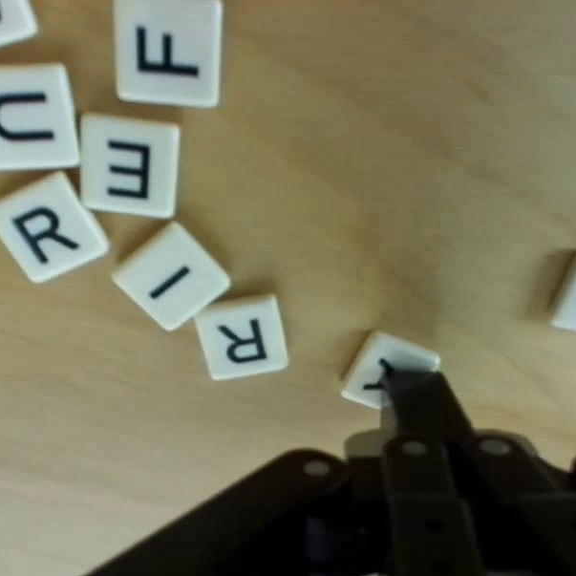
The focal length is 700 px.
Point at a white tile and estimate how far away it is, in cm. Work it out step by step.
Position in the image: (166, 23)
Edges: (116, 46), (221, 50)
Apparent span = √((221 − 116)² + (50 − 46)²) = 105 px
Real span ≈ 1.9 cm
Distance from the camera = focal length × real span / apparent span = 700 × 1.9 / 105 = 12.7 cm
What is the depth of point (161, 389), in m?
0.170
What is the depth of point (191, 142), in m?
0.139
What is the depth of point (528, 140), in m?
0.145
